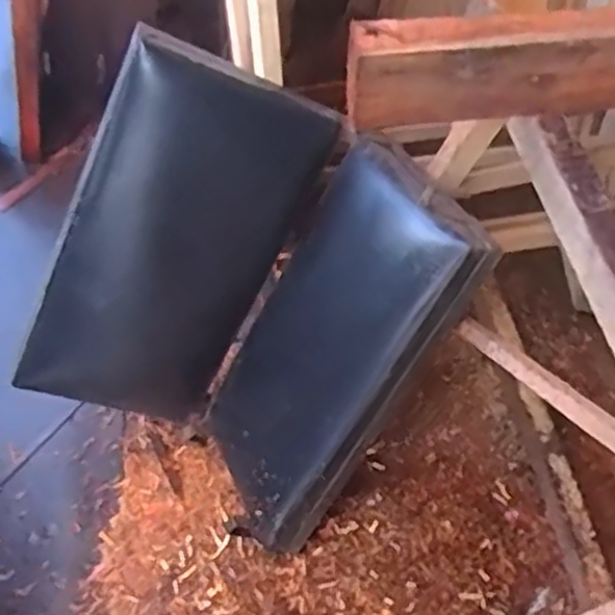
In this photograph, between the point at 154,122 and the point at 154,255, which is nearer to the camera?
the point at 154,122

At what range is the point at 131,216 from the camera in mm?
1221

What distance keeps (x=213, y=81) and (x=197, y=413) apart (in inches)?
26.93

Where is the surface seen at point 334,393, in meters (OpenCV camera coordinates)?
(0.045, 0.143, 1.223)

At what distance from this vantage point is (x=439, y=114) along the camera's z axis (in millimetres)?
1018

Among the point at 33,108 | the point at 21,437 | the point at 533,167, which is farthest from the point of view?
the point at 33,108

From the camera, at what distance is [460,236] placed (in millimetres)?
1059

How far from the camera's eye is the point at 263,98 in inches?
44.84

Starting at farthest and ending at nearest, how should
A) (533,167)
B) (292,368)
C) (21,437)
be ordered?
(21,437) > (292,368) > (533,167)

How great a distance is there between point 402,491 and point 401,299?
49.6cm

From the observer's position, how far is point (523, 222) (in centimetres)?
146.3

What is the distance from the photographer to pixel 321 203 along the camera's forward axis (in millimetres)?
1311

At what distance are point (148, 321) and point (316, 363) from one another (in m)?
0.316

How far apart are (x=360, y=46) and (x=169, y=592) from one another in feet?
3.330

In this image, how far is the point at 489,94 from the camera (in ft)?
3.234

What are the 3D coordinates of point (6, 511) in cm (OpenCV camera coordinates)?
(-58.7, 39.8, 146.7)

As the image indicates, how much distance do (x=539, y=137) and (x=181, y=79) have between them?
1.733ft

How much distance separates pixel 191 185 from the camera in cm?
120.7

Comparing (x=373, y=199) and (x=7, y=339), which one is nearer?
(x=373, y=199)

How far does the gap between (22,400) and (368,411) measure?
0.784 meters

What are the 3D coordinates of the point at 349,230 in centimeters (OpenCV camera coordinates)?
(7.1, -13.2, 125.1)

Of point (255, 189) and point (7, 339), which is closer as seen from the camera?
point (255, 189)

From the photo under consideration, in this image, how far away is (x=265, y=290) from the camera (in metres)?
1.398
